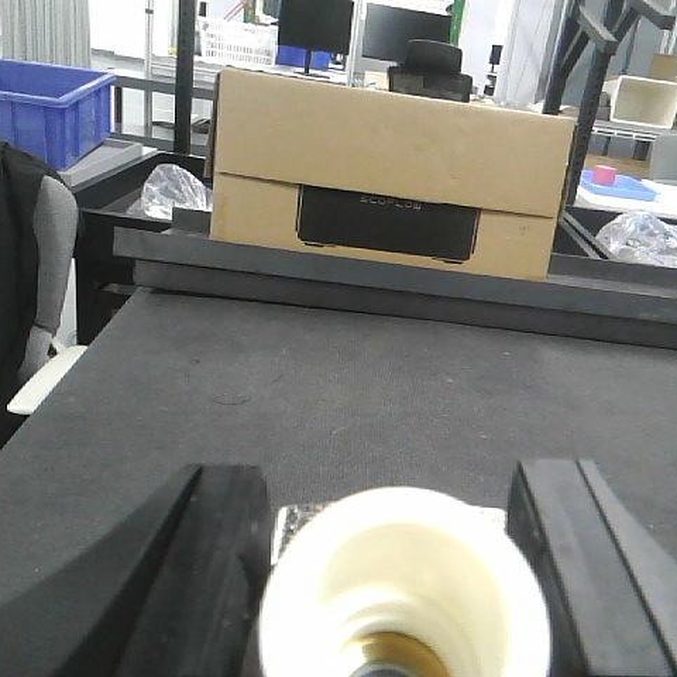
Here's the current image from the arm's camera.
[request] Is the cardboard box small enough across to fit a 0.4 m opening?
[reply] yep
[request] How do the cardboard box and the cream valve compare, which is closer to the camera?
[reply] the cream valve
[request] Roughly how long would you say the cardboard box is in meters?
[reply] 0.461 m
